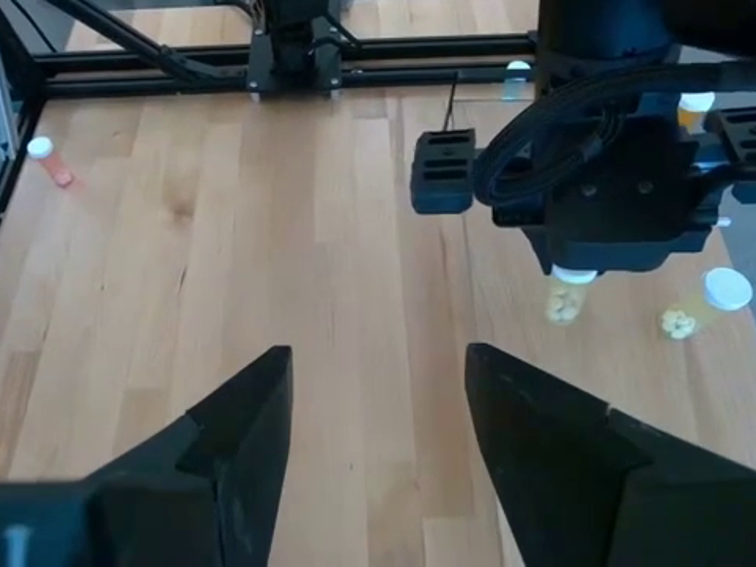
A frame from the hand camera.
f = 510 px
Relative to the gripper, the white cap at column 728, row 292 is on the right.
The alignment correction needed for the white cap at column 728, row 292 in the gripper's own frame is 226 millimeters right and 57 millimeters down.
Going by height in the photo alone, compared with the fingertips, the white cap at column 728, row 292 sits higher.
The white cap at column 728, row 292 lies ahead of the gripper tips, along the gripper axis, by 183 millimeters.
